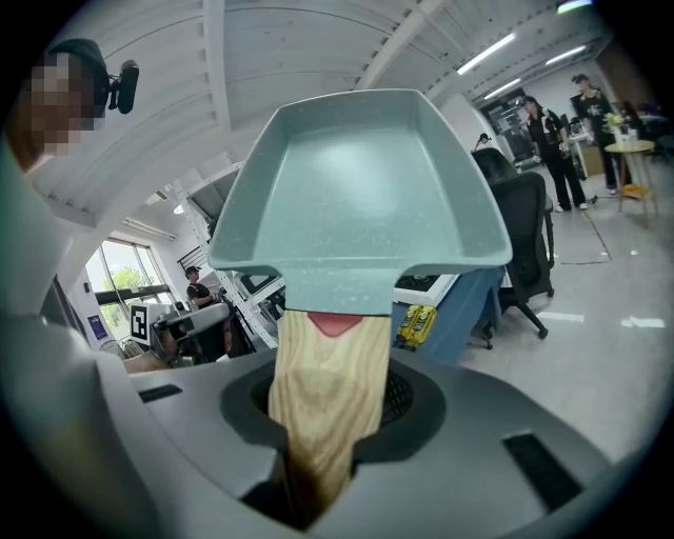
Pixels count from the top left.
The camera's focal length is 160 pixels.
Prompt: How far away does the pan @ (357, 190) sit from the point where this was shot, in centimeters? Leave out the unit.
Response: 12.9

